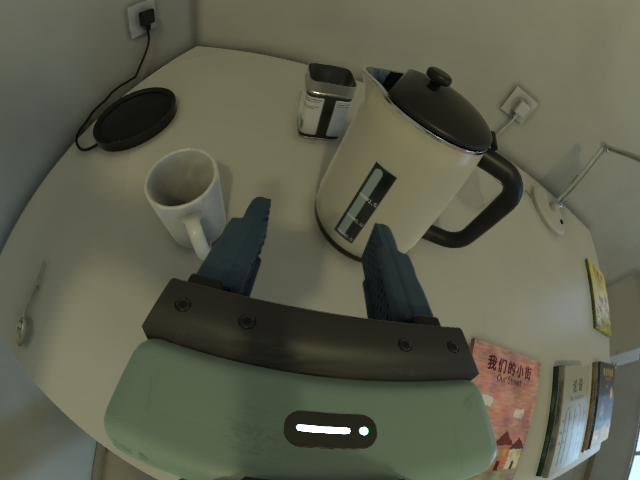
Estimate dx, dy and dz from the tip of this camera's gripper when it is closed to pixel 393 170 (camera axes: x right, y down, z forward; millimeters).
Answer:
(62, -52, 46)

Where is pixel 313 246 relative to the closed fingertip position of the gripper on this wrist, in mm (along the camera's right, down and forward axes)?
(-8, 14, 166)

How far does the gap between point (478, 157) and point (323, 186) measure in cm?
18.2

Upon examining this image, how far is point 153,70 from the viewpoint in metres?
0.449

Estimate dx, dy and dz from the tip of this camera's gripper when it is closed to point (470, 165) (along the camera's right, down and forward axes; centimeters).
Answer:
(12.9, -5.8, 2.8)

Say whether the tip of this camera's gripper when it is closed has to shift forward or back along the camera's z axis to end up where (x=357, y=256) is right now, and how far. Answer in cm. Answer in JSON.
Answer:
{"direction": "forward", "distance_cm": 15.4}

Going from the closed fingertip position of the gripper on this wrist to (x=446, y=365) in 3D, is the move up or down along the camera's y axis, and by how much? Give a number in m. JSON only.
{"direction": "down", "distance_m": 0.042}

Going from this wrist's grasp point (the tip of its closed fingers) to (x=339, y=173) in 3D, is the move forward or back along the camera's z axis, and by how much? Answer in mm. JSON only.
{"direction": "forward", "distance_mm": 103}

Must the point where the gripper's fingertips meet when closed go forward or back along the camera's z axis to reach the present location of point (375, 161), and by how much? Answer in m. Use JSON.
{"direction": "forward", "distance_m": 0.053}

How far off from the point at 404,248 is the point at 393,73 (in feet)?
0.655

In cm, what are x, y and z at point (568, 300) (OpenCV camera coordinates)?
(62.4, 15.2, 39.4)

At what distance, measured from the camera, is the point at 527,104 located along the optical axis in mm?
417

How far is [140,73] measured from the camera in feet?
1.354

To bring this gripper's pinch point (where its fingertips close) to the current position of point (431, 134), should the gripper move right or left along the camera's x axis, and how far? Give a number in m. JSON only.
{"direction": "right", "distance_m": 0.082}

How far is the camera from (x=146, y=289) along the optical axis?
0.810ft

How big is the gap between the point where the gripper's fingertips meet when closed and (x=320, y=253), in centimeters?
16.5

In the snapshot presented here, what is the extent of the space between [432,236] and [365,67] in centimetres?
22.3

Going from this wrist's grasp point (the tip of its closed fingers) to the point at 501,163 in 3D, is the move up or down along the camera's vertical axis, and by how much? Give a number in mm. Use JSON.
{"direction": "up", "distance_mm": 67}

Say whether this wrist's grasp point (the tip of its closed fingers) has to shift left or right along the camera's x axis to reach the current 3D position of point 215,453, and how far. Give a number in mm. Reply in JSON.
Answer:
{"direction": "left", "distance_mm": 18}

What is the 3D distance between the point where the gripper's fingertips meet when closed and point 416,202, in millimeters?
112
